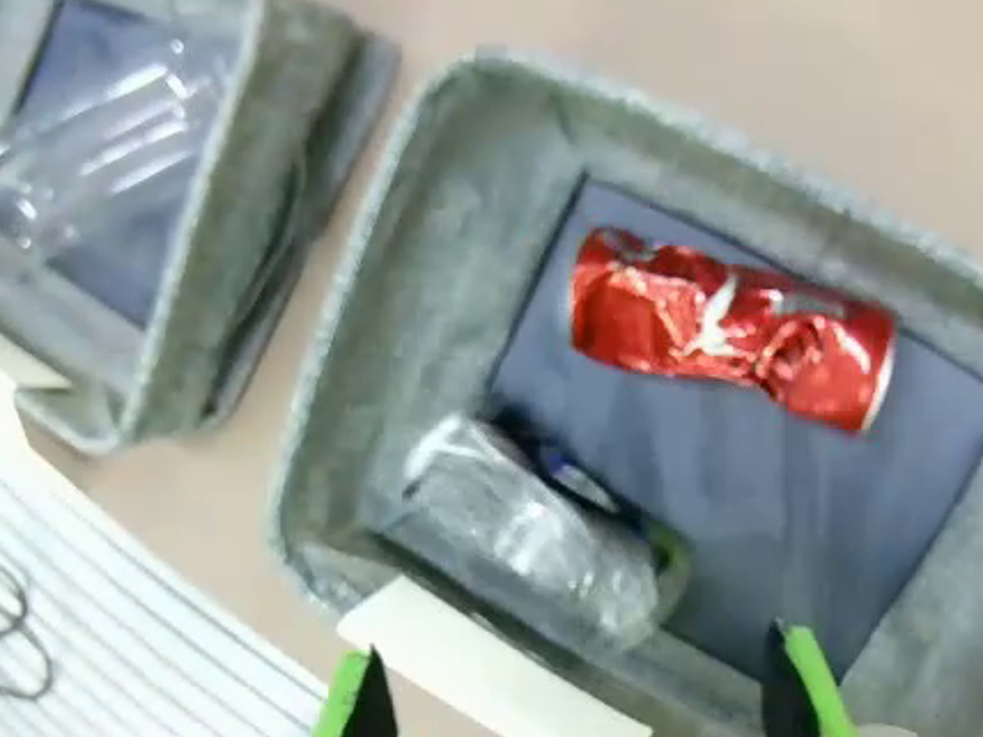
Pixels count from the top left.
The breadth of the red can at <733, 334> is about 4.2 centimetres.
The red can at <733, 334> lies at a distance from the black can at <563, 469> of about 10.8 centimetres.
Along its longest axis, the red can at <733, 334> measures 11.8 centimetres.
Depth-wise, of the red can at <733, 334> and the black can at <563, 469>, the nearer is the red can.
